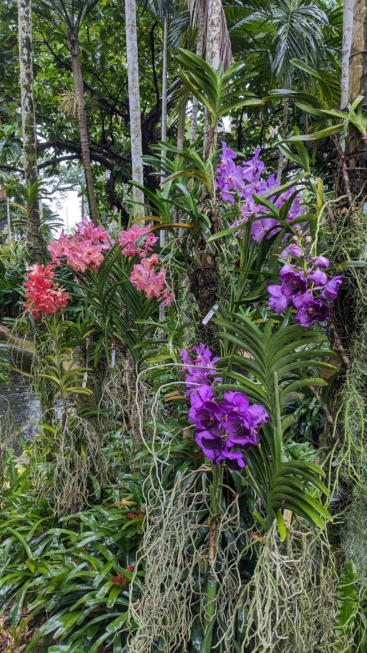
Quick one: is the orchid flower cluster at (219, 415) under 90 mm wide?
No.
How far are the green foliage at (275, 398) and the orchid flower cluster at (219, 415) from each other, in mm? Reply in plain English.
A straight line from the green foliage at (275, 398) to the orchid flower cluster at (219, 415) would be 143 mm long.
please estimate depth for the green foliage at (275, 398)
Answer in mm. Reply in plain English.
The green foliage at (275, 398) is at a depth of 1151 mm.
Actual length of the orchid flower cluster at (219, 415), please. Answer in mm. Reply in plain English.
A ruler laid along the orchid flower cluster at (219, 415) would read about 323 mm.
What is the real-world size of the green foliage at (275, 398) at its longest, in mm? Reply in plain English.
The span of the green foliage at (275, 398) along its longest direction is 536 mm.
